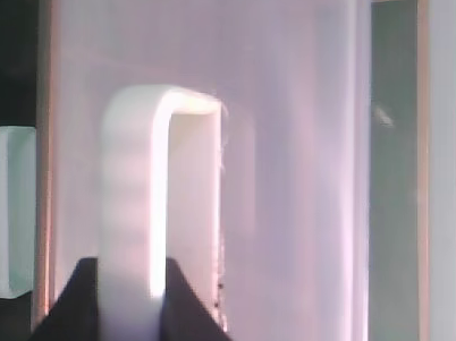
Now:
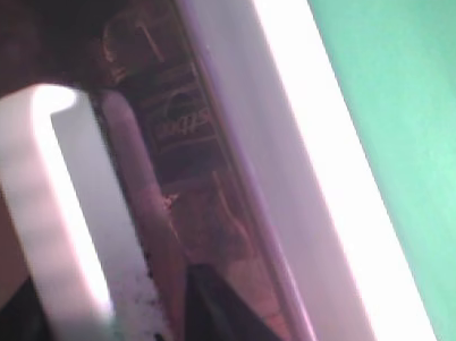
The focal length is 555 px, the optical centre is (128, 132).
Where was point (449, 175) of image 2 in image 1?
out of view
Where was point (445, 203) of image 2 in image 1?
out of view
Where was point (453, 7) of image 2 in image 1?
out of view
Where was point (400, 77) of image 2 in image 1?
out of view
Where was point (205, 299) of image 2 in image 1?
on the gripper
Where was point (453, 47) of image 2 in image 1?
out of view
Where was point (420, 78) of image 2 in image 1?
out of view
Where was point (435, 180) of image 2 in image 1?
out of view
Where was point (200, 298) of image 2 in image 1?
on the gripper
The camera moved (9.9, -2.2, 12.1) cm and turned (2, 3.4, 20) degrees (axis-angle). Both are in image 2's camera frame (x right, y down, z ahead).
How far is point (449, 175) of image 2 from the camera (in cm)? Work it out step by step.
Match in image 1: out of view, so can't triangulate
Depth ≈ 29.3 cm
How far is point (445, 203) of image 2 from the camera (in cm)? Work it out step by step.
Match in image 1: out of view, so can't triangulate
Depth ≈ 29.6 cm
